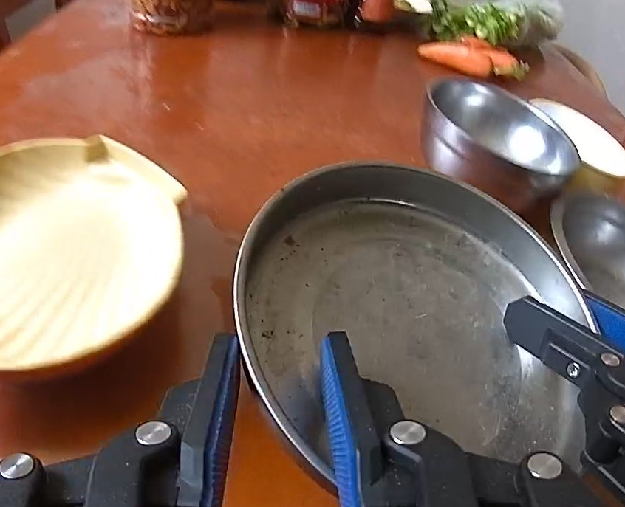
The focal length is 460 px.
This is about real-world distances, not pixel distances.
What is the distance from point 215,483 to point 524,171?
0.239 m

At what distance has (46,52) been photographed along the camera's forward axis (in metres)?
0.373

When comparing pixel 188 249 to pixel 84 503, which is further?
pixel 188 249

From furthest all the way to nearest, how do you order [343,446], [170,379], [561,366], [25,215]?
[25,215], [170,379], [561,366], [343,446]

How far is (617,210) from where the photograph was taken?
11.01 inches

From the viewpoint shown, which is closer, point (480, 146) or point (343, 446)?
point (343, 446)

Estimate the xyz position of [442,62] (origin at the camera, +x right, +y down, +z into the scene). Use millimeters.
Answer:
(161, -229, 501)

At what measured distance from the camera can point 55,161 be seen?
0.717 feet

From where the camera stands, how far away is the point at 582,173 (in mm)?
314

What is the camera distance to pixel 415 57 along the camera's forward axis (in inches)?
19.83

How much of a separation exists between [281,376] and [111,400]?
8.8cm

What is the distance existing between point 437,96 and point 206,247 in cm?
19.0

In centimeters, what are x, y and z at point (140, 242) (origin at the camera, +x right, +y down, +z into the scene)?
(-8.1, -0.5, 20.3)

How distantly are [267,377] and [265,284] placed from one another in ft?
0.100

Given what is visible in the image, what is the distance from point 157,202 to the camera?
0.669 feet

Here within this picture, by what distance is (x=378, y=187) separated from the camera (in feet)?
0.588

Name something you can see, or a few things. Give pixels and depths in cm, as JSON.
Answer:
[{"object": "yellow scalloped dish", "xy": [37, 253], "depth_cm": 19.5}, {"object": "big steel pan", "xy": [399, 297], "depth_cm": 16.0}]

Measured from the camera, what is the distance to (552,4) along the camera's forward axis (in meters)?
0.712
